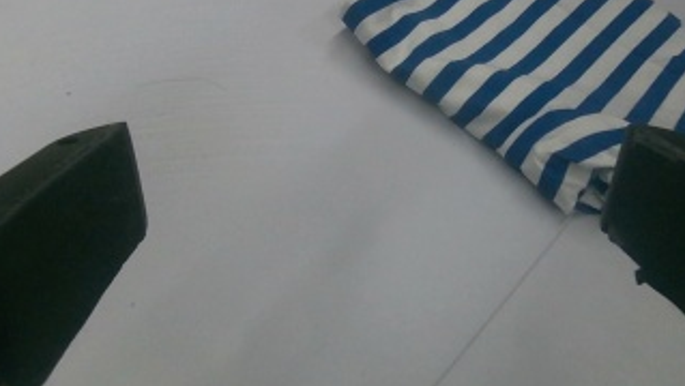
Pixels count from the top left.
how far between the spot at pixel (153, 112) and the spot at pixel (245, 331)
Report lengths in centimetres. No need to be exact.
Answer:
Between the spot at pixel (153, 112) and the spot at pixel (245, 331), the distance is 11 cm.
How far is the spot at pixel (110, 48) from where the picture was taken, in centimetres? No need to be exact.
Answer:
From the lens, the spot at pixel (110, 48) is about 22 cm away.
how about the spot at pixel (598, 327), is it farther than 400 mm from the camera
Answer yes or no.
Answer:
No.
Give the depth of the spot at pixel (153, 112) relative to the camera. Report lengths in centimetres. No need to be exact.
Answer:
In camera coordinates, the spot at pixel (153, 112) has a depth of 21 cm.
